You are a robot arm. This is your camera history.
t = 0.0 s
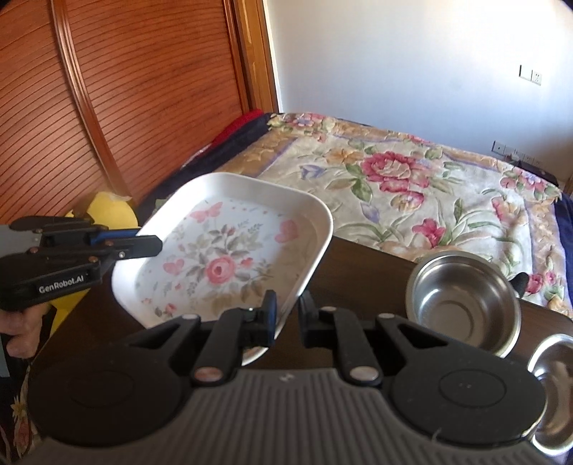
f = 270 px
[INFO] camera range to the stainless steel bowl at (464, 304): 9.4 inches.
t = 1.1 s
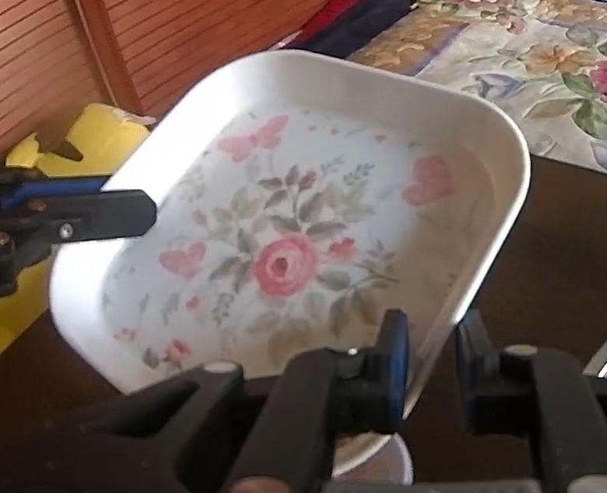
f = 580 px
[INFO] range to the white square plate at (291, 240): 7.3 inches.
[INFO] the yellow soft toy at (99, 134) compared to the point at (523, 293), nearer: The point at (523, 293).
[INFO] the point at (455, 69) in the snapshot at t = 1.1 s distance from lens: 40.6 inches.
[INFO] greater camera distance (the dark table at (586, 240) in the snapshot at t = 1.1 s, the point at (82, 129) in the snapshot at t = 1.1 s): The point at (82, 129) in the snapshot at t = 1.1 s.
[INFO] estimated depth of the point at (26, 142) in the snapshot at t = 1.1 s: 30.6 inches.
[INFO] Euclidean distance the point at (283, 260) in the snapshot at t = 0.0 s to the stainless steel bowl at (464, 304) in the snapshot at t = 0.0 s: 8.5 inches.
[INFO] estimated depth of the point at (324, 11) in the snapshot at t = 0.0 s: 52.7 inches.
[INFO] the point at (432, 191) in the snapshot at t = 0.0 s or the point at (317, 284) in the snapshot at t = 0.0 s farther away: The point at (432, 191) in the snapshot at t = 0.0 s.
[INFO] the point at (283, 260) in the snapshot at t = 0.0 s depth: 6.8 inches.
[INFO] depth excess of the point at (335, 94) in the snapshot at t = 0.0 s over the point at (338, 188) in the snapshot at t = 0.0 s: 37.2 inches.
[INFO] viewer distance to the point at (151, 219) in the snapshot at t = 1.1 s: 7.9 inches.
